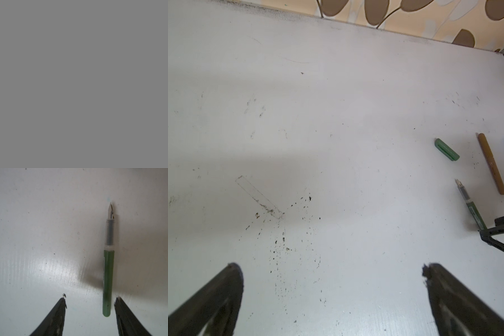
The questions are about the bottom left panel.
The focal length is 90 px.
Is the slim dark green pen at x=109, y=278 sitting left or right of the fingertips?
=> The answer is right.
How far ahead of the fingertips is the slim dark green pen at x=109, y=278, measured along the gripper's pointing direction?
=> Approx. 0.023 meters.
